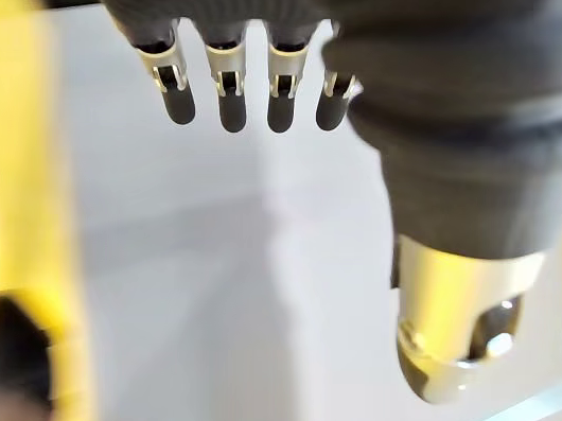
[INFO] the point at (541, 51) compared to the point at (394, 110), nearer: point at (541, 51)
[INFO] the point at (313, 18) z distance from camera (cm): 8.9
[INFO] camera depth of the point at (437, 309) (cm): 12.3
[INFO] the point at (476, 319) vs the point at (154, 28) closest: point at (154, 28)
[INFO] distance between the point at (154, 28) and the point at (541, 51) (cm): 9.2
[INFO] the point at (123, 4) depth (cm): 7.1
